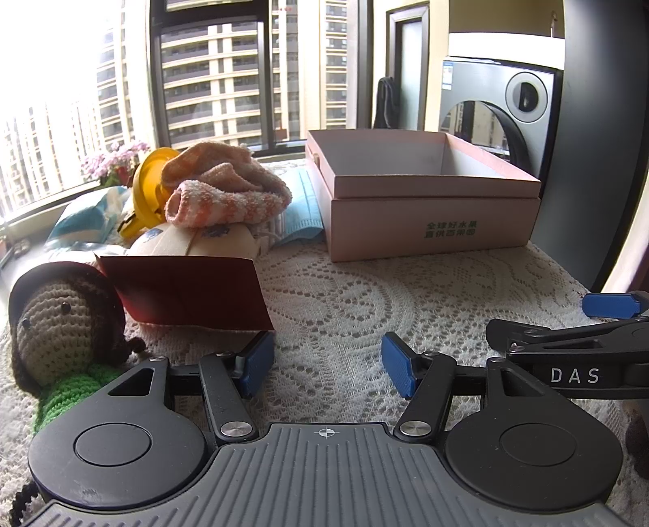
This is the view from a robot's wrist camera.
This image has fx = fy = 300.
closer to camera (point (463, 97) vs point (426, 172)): point (426, 172)
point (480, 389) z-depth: 85 millimetres
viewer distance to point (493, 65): 817 millimetres
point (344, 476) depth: 48 millimetres
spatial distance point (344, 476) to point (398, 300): 155 millimetres
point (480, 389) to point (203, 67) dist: 1987 millimetres
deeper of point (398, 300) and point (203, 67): point (203, 67)
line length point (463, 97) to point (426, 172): 936 millimetres
